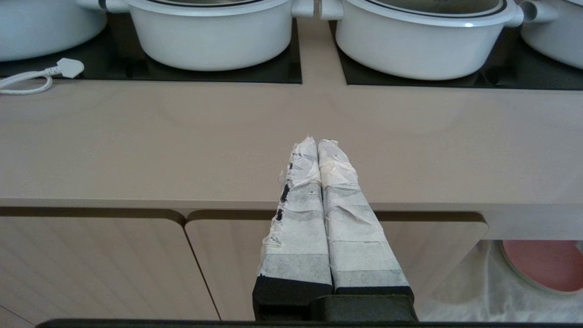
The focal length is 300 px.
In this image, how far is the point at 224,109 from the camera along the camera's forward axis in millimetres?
496

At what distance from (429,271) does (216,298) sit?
38.2cm

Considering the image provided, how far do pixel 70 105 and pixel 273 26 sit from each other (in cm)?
37.8

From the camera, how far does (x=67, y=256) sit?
442 millimetres

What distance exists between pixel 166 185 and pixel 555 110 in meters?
0.664

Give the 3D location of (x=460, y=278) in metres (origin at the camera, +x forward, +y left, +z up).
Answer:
(0.761, -0.431, -0.286)

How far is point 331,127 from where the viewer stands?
0.467 meters

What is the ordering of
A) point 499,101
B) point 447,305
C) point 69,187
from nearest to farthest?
1. point 69,187
2. point 499,101
3. point 447,305

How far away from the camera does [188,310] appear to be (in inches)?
23.04

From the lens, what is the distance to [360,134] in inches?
17.93

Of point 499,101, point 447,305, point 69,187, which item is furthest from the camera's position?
point 447,305

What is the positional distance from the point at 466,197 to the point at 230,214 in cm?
30.1

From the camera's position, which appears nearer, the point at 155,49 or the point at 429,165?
the point at 429,165

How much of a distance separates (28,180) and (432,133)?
572 millimetres

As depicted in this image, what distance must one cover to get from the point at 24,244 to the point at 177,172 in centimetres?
25.3

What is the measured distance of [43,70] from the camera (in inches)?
21.86

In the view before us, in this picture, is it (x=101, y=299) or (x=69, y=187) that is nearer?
(x=69, y=187)

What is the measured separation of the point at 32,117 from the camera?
1.533 ft

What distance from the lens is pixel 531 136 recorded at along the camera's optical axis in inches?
18.51

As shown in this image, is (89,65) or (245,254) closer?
(245,254)

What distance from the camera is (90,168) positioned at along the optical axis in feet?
1.290

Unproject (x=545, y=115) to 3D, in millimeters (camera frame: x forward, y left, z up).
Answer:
(515, -442, 93)

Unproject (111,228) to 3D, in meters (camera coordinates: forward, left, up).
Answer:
(0.395, 0.245, -0.081)
